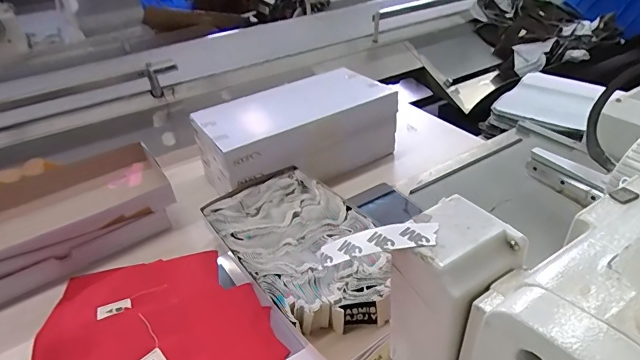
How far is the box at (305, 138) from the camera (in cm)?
70.8
